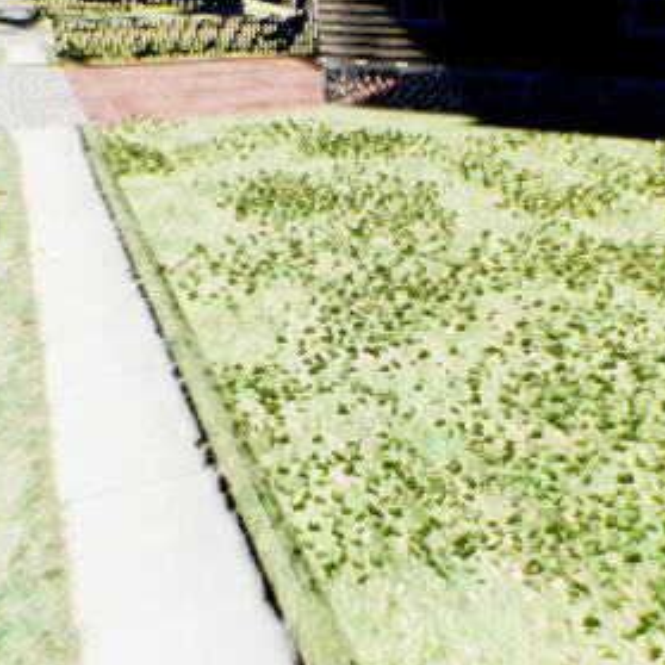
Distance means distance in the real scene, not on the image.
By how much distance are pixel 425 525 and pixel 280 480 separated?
4.04ft

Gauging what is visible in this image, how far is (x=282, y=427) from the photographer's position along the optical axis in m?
6.56

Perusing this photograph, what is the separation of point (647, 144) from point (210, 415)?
41.8 ft

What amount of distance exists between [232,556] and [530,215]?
822cm

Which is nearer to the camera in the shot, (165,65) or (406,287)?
(406,287)

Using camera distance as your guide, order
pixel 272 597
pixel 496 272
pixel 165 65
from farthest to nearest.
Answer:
pixel 165 65, pixel 496 272, pixel 272 597

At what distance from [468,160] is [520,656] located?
38.0ft

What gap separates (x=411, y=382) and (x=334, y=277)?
105 inches

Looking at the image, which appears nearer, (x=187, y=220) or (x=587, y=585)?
(x=587, y=585)

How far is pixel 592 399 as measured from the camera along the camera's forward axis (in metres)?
6.88

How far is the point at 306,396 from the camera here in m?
6.93

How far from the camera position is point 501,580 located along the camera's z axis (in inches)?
194

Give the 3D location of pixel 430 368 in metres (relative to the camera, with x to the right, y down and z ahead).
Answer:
(0.97, 0.36, 7.47)

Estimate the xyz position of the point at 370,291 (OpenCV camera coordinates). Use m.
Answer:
(0.47, -0.47, 9.14)

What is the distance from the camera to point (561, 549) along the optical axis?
17.0 feet

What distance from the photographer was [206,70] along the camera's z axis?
2495 centimetres

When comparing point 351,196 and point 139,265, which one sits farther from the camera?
point 351,196

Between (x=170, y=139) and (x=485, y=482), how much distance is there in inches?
497

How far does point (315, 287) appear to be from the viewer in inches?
365

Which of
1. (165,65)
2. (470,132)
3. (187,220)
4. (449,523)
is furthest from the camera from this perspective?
(165,65)

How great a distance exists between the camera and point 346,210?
11817mm

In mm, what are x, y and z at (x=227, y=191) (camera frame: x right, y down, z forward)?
(-1727, -2325, 12887)

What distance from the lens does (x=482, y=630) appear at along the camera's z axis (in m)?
4.56
